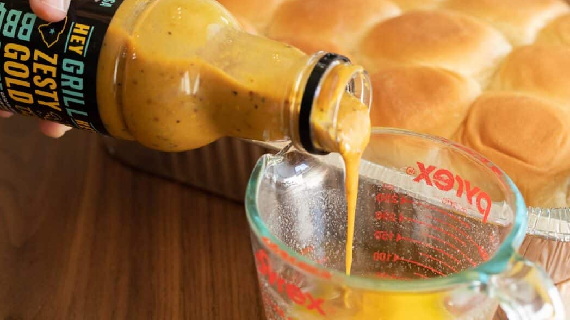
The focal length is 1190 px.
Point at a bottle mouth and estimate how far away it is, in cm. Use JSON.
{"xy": [312, 92], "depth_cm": 46.8}
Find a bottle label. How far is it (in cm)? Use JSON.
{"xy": [35, 45], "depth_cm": 49.4}
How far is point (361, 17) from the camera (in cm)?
72.3
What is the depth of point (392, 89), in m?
0.645
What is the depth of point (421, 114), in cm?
63.4
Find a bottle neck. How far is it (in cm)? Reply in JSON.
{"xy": [324, 100], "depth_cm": 47.4}
